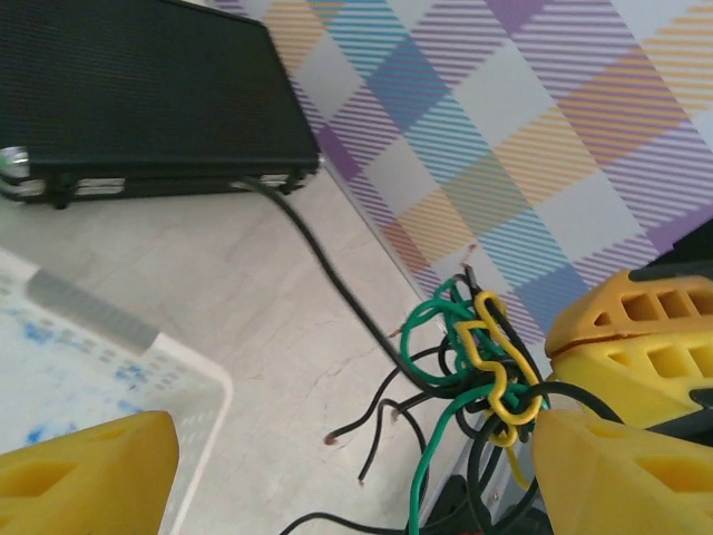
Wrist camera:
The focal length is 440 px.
Question: Would the white basket at <82, 365> sit on the left once the photo is rotated through 180 degrees?
Answer: No

Question: Swiping the grey strip at <48, 290> toward the gripper: right or left, from the camera's view?
Answer: Right

Question: Is a small rightward camera yaw a good way to centre the grey strip at <48, 290>?
Answer: No

